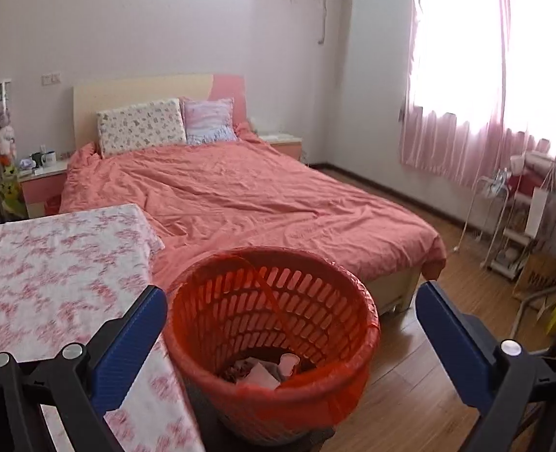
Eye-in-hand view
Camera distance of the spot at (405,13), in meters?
2.031 meters
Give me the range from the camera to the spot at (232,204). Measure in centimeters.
126.4 centimeters
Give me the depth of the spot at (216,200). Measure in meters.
1.291 meters
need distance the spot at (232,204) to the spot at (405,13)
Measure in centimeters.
238.2 centimeters
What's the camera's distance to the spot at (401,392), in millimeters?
933 millimeters
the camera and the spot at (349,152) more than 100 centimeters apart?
yes
